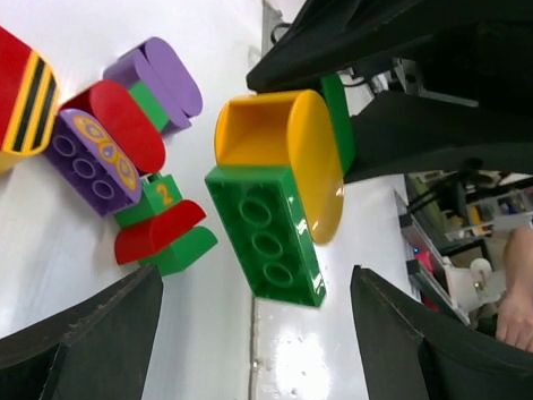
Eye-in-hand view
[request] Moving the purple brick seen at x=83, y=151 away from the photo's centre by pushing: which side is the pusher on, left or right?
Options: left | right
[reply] right
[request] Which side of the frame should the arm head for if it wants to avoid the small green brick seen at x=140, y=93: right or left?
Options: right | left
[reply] right
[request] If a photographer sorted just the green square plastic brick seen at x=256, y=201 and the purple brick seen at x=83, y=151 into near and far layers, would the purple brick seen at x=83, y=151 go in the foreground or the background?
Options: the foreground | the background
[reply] the background
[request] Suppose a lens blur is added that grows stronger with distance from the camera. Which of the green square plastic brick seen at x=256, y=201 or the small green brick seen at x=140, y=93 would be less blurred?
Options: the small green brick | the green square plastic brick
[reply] the green square plastic brick
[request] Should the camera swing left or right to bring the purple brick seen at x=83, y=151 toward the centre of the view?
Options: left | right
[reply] left
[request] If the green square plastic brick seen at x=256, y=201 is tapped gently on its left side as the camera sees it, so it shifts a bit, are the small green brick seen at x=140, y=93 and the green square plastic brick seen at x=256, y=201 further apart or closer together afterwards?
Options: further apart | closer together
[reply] further apart
